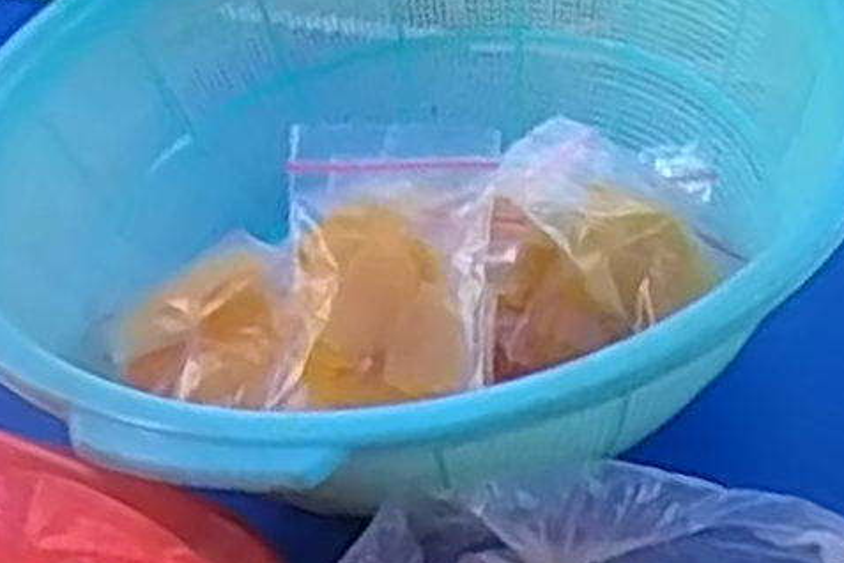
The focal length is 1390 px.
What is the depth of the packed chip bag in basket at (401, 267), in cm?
40.8
